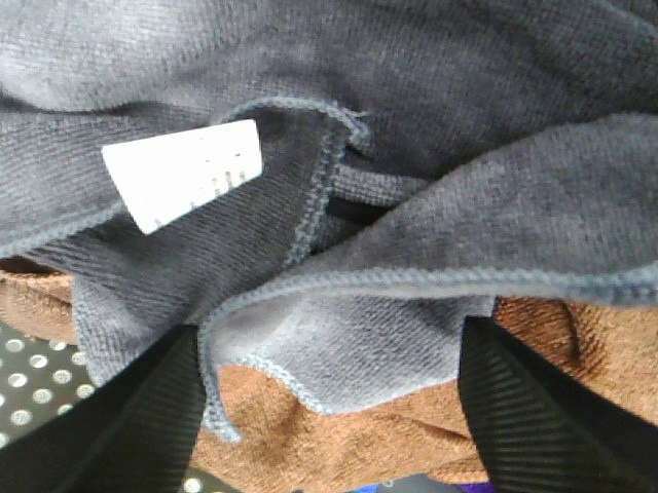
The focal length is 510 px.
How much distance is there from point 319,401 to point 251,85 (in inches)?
3.70

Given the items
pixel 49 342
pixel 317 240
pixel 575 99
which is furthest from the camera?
pixel 49 342

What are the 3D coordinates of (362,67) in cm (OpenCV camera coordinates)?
(0.8, -3.6, 11.5)

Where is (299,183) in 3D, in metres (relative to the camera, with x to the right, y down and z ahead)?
(-0.007, -0.010, 0.123)

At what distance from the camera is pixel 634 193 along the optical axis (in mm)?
94

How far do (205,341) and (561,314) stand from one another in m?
0.094

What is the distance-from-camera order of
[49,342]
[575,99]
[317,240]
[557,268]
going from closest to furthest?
[557,268]
[575,99]
[317,240]
[49,342]

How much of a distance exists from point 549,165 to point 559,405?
0.152ft

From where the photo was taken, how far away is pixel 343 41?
11.2cm

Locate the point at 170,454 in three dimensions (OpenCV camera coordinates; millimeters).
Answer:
(-30, 44, 98)

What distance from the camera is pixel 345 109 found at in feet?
0.375

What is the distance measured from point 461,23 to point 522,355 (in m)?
0.069

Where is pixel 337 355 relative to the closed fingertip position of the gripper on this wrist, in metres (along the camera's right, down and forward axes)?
(0.003, 0.006, 0.026)

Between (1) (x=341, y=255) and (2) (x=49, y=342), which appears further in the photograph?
(2) (x=49, y=342)

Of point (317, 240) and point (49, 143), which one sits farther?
point (317, 240)

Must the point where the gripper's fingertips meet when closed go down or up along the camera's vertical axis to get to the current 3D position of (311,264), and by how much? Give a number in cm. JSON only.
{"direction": "up", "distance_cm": 2.2}

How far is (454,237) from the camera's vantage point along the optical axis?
10.1 centimetres

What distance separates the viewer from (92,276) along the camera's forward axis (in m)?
0.126

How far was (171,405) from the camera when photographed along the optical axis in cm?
9.8

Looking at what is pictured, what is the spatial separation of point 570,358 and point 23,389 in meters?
0.179

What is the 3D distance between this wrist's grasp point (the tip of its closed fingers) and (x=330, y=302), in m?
0.020

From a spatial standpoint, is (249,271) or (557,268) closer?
(557,268)

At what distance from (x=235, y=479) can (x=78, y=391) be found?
6.6 centimetres

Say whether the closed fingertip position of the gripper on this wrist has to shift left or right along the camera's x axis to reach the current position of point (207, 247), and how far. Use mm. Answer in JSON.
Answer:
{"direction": "left", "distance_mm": 30}

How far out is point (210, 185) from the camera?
9.9 cm

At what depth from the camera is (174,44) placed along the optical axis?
0.341ft

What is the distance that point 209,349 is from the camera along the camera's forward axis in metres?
0.121
